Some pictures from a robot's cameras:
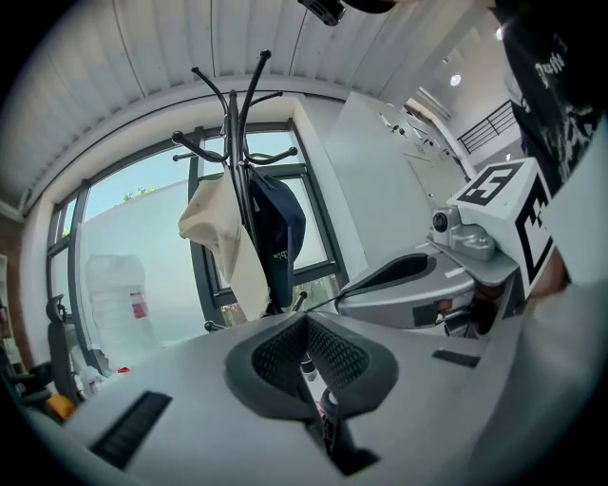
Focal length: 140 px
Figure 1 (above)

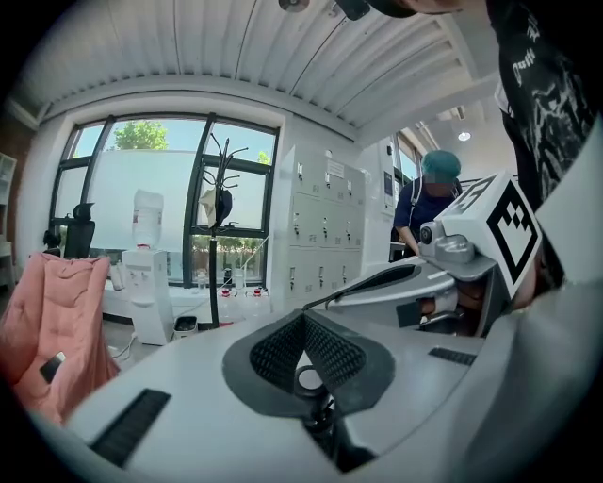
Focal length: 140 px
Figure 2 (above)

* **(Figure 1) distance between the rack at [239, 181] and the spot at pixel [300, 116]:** 130.1 centimeters.
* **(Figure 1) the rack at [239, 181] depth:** 23.9 centimeters.
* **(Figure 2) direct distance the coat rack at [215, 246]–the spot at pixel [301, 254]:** 64.6 centimeters.
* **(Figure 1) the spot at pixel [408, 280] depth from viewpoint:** 8.9 centimeters.
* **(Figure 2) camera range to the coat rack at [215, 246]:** 87.3 centimeters.
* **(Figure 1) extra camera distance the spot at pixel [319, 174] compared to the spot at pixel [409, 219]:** 57.1 centimeters.
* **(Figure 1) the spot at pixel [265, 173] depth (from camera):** 101.8 centimeters.
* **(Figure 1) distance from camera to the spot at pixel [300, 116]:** 103.9 centimeters.
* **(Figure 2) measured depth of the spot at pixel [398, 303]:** 8.3 centimeters.
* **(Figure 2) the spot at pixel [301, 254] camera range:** 115.4 centimeters.
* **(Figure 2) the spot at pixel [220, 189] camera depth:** 86.5 centimeters.
